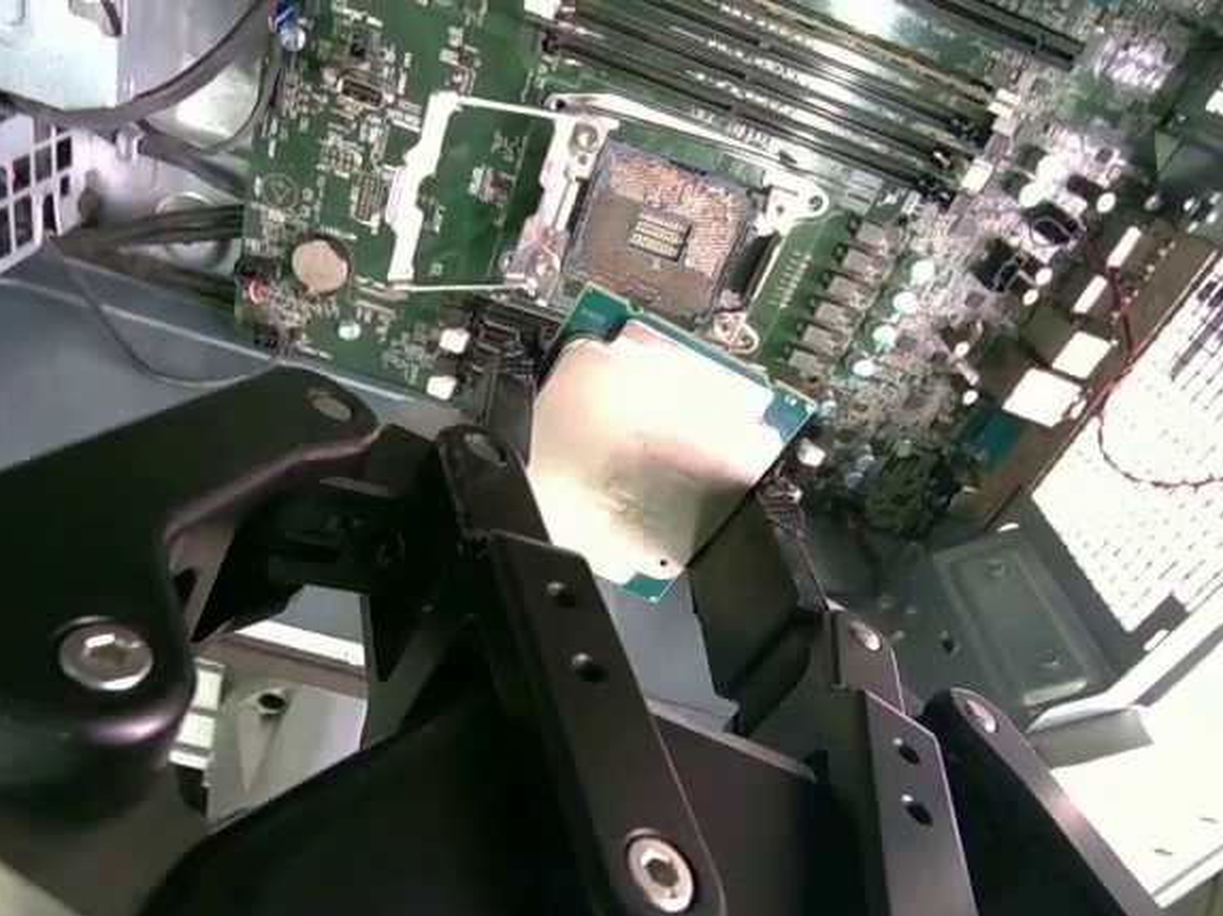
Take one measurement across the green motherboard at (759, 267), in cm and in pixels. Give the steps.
Real size ≈ 32.1 cm
Edges: (241, 267), (1151, 267)
Size in the image = 1151 - 241 = 910 px
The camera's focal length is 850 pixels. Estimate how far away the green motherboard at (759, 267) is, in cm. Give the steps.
Distance = focal length * real size / size in the image = 850 * 32.1 / 910 = 30.0 cm
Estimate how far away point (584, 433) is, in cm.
14.6
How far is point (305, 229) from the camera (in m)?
0.30
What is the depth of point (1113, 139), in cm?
27.8
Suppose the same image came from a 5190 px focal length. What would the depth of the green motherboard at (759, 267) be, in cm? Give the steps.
Distance = focal length * real size / size in the image = 5190 * 32.1 / 910 = 183.1 cm
